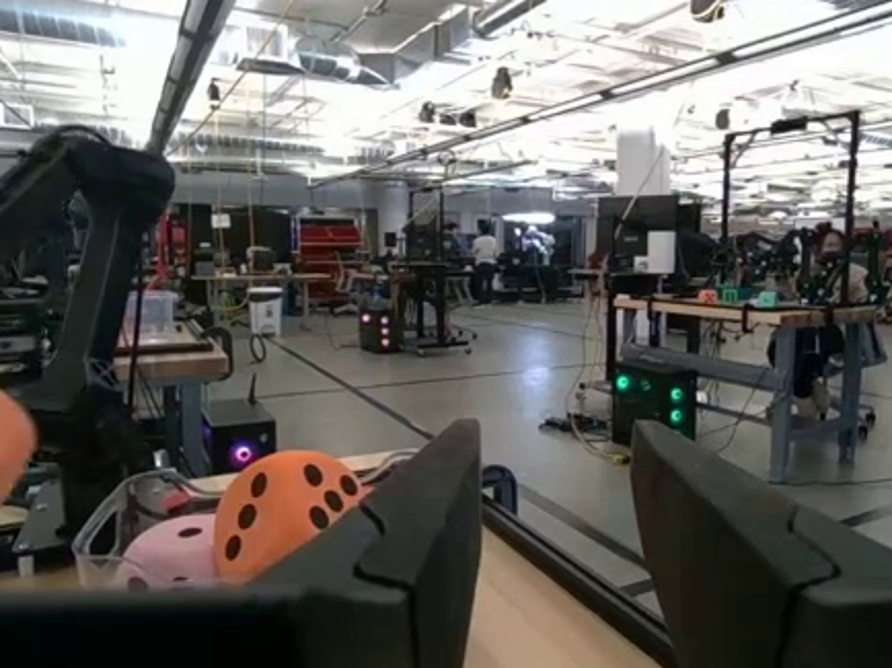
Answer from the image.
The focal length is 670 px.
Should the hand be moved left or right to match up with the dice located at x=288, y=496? Left.
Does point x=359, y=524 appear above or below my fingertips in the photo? Below.
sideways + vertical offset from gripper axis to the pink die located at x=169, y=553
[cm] Left: 23.9 centimetres, then down: 24.3 centimetres.
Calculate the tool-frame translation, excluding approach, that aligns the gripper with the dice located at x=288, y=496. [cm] Left: 15.6 centimetres, then down: 20.3 centimetres.
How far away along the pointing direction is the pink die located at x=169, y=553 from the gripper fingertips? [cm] Roughly 27.5 centimetres.
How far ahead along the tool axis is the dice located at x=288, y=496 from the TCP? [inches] Roughly 11.3 inches.
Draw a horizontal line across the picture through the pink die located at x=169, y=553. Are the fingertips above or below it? Above.
